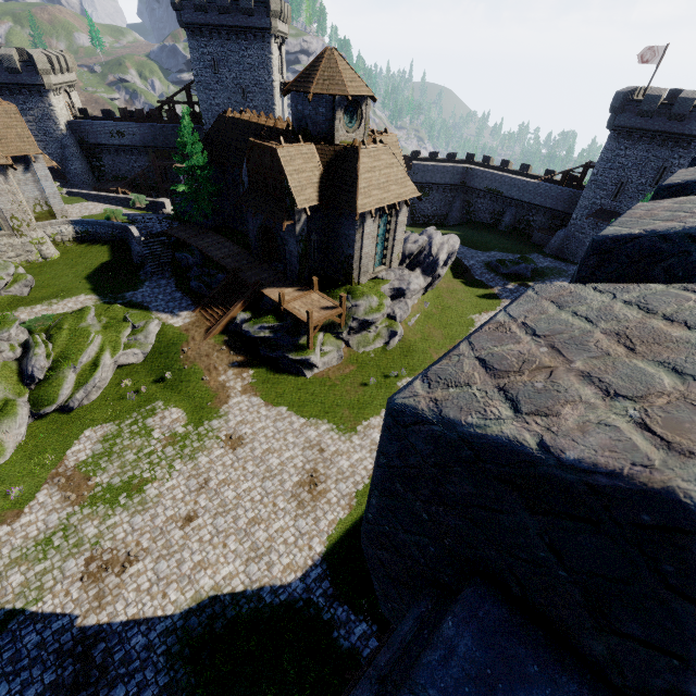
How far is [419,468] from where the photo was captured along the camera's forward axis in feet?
4.13

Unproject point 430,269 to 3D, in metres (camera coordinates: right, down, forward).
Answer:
(7.13, -6.85, 30.22)

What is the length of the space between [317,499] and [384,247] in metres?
19.1

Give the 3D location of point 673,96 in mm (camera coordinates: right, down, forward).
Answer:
(36385, -28124, 38875)

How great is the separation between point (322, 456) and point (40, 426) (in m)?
16.5

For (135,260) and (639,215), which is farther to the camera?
(135,260)

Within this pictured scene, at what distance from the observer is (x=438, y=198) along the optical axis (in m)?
54.7

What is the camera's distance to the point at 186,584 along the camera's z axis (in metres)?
14.8

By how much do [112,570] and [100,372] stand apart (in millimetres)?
11784

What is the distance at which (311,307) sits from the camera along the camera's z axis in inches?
971

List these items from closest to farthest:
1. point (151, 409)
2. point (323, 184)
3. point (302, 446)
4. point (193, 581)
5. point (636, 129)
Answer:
point (193, 581)
point (302, 446)
point (151, 409)
point (323, 184)
point (636, 129)

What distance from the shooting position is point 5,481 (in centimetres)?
1747

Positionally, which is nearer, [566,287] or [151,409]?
[566,287]

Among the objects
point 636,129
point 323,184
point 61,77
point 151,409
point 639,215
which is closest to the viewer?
point 639,215

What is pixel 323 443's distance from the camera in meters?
20.6

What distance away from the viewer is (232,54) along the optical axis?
135ft

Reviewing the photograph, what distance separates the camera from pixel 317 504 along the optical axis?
17.8 m

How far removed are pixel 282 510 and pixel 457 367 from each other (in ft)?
60.3

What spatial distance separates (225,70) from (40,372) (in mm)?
40960

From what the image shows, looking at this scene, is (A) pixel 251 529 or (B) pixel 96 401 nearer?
(A) pixel 251 529

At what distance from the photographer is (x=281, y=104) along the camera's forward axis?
4691 cm

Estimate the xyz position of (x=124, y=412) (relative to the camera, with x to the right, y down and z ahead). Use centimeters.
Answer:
(-1387, 402, 2159)

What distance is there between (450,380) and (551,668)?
93 centimetres
